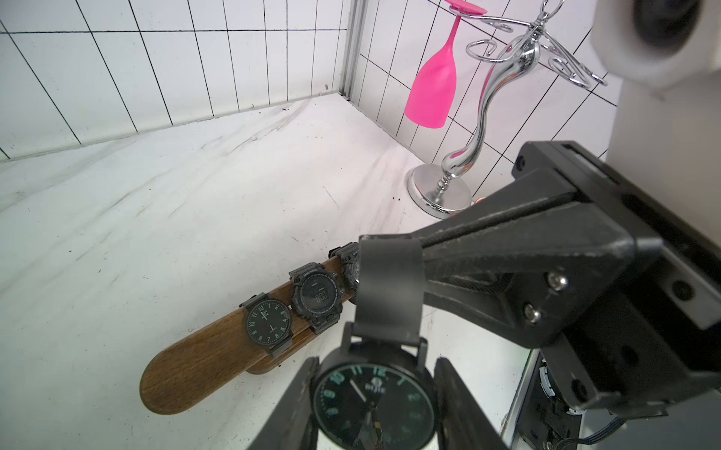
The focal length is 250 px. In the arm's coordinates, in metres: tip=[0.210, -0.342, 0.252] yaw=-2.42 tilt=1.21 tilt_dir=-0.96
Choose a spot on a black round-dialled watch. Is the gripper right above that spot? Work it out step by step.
Black round-dialled watch: pixel (374, 405)
Going straight down, the gripper lands at: (370, 368)
Error right in the image ≈ -0.003 m
Error up in the image ≈ -0.013 m
Image right, in the arm's axes = (cos(yaw), sin(yaw)) = (cos(-2.42), sin(-2.42)) = (-0.751, -0.661)
Image up, in the arm's axes = (-sin(yaw), cos(yaw)) = (0.661, -0.751)
Move = error right · image right + error up · image up = -0.003 · (-0.751, -0.661) + (-0.013) · (0.661, -0.751) = (-0.006, 0.012) m
Goal = tip + move = (0.210, -0.342) + (-0.006, 0.012) = (0.204, -0.330) m
Length of the move = √((-0.006)² + 0.012²) = 0.013 m
Lined up (within 0.02 m)? 0.013 < 0.02, so yes
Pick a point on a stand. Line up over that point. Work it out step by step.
Stand: pixel (195, 362)
Going straight down, the gripper lands at: (370, 368)
Error right in the image ≈ -0.104 m
Error up in the image ≈ 0.033 m
Image right, in the arm's axes = (cos(yaw), sin(yaw)) = (cos(-2.42), sin(-2.42)) = (-0.751, -0.661)
Image up, in the arm's axes = (-sin(yaw), cos(yaw)) = (0.661, -0.751)
Move = error right · image right + error up · image up = -0.104 · (-0.751, -0.661) + 0.033 · (0.661, -0.751) = (0.100, 0.044) m
Goal = tip + move = (0.210, -0.342) + (0.100, 0.044) = (0.310, -0.298) m
Length of the move = √(0.100² + 0.044²) = 0.109 m
Lined up to begin with (within 0.02 m)? 0.109 ≥ 0.02, so no
